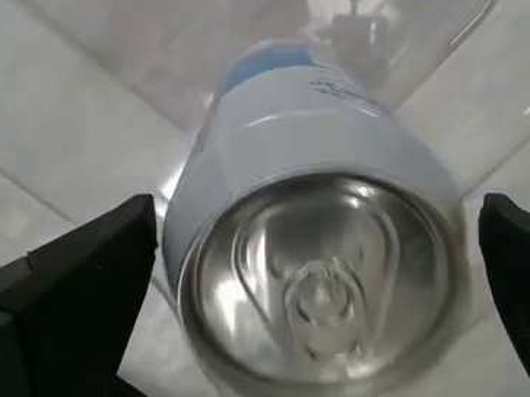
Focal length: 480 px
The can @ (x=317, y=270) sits 0.017m from the gripper's fingertips.
